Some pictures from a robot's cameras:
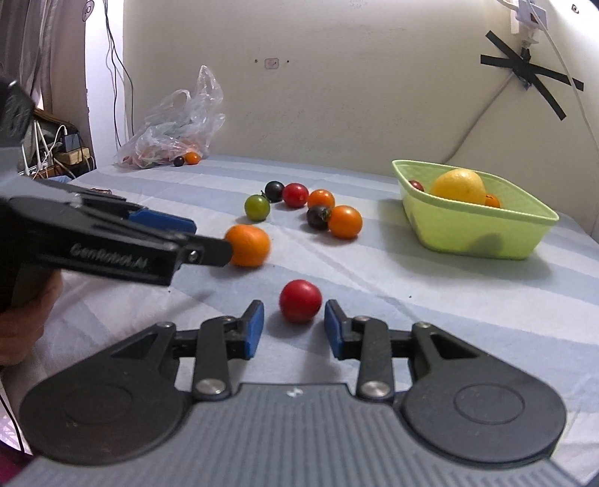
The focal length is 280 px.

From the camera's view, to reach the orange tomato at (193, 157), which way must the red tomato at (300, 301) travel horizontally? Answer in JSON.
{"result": "left"}
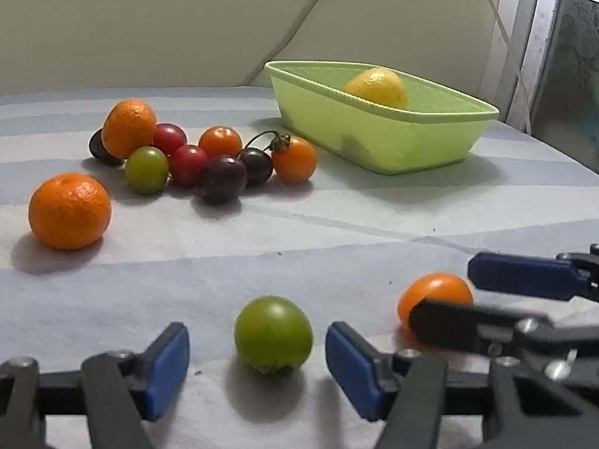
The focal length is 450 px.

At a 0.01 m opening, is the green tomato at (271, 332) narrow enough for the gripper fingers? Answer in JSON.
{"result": false}
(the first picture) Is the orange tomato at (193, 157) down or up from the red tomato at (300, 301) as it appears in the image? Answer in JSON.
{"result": "up"}
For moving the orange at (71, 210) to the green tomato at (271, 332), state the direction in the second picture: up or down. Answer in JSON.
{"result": "down"}
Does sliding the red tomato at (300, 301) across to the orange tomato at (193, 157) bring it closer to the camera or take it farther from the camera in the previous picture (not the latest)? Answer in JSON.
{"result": "farther"}
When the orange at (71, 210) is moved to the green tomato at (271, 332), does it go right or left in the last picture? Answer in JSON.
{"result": "right"}
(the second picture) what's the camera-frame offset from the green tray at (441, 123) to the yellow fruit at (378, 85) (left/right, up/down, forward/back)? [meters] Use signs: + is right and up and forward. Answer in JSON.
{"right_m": -0.034, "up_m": 0.040, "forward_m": 0.045}
